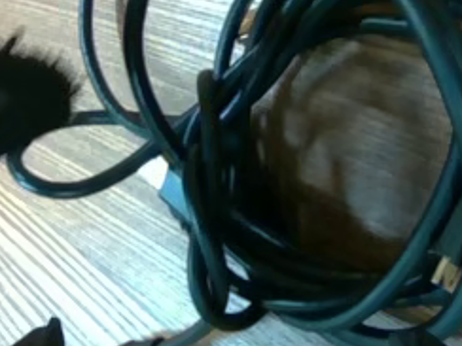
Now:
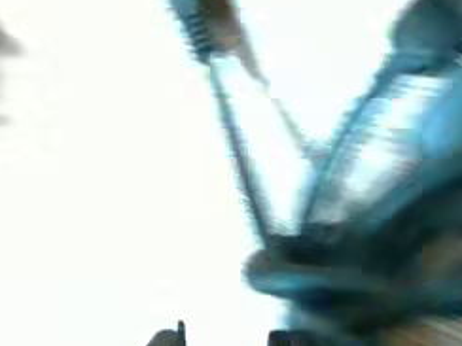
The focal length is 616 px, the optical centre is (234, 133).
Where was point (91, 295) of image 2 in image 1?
[123, 227]
